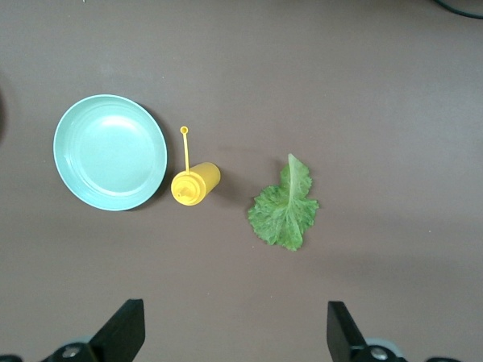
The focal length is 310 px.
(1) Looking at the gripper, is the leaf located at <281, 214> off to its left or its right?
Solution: right
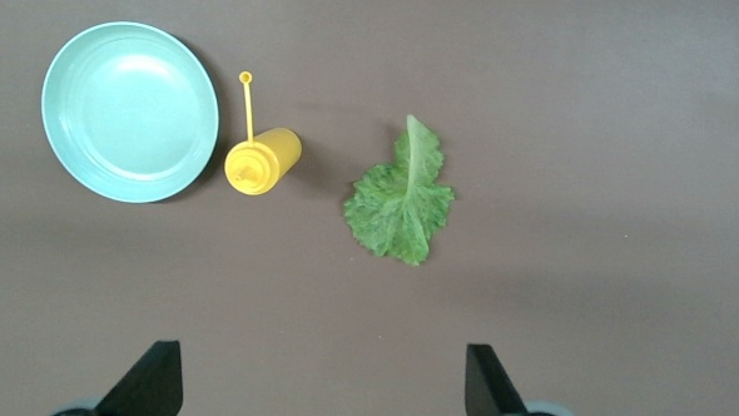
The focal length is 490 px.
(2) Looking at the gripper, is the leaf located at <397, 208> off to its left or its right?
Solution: right
